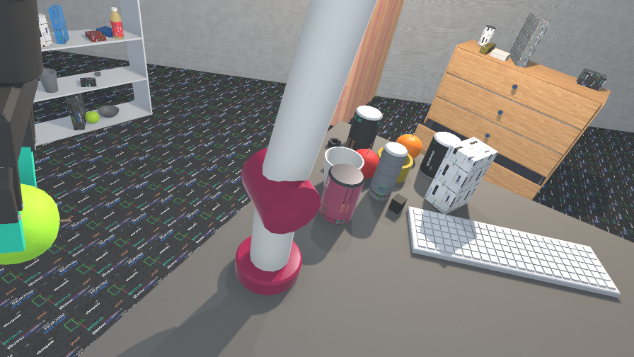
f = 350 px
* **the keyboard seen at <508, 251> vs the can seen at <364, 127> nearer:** keyboard
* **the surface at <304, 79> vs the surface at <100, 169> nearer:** surface at <304, 79>
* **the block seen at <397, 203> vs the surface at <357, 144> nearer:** block seen at <397, 203>
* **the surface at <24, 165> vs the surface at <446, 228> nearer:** surface at <24, 165>
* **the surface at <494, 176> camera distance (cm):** 223.1
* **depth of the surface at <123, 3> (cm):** 217.5
